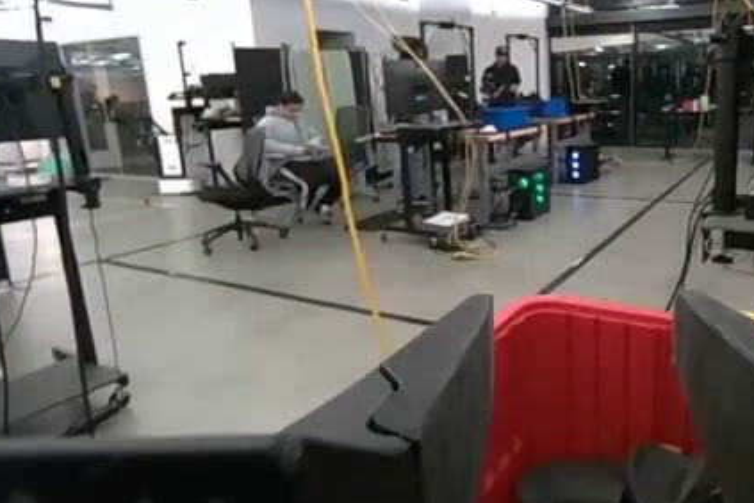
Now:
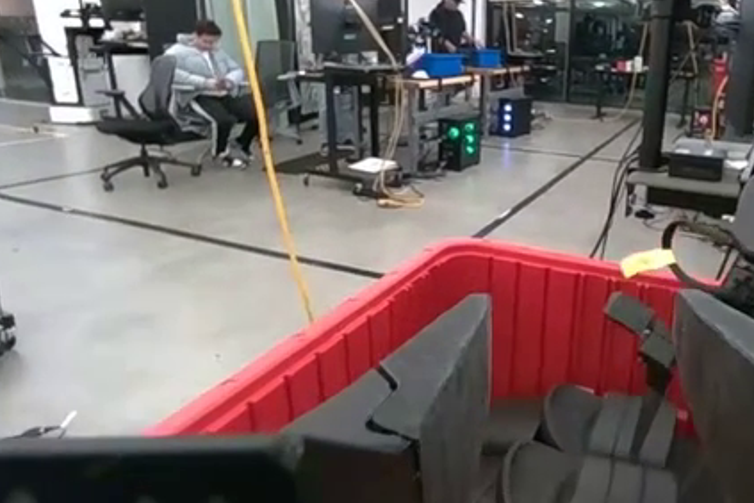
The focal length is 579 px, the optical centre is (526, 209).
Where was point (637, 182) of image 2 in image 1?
[712, 227]
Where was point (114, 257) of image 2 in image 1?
[213, 317]
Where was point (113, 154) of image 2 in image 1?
[212, 220]
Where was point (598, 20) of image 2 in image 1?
[661, 62]
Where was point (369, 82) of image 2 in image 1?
[441, 139]
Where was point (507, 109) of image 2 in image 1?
[574, 157]
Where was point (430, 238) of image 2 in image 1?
[506, 289]
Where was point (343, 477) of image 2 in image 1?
on the gripper
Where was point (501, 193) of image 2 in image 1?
[574, 241]
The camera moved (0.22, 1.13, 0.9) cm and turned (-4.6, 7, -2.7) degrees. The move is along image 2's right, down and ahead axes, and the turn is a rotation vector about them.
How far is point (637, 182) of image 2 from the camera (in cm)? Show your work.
Same point in image 1: (712, 227)
Lens distortion: small
Without the rotation = (712, 227) rotated by (4.6, -7, 2.7) degrees = (637, 187)
Parallax in y = 187 - 182 = 5 px, too small to triangulate
Estimated depth ≈ 124.4 cm
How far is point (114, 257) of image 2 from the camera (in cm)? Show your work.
Same point in image 1: (213, 317)
Lens distortion: small
Without the rotation = (213, 317) rotated by (4.6, -7, 2.7) degrees = (115, 259)
Parallax in y = 259 - 257 = 2 px, too small to triangulate
Estimated depth ≈ 288.2 cm
